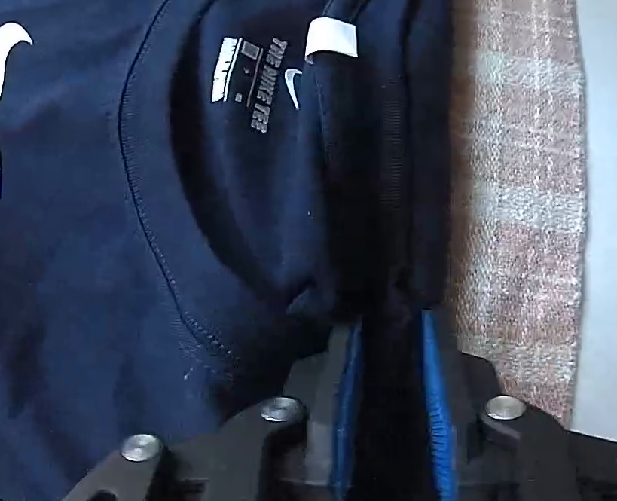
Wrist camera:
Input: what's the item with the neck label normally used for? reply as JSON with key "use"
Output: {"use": "worn on the upper body"}
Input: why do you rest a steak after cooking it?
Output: so the juices redistribute
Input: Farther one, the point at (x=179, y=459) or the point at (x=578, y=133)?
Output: the point at (x=578, y=133)
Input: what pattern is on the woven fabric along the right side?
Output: It has a plaid pattern in pinkish and pale tones.
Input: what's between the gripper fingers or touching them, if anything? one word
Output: shirt
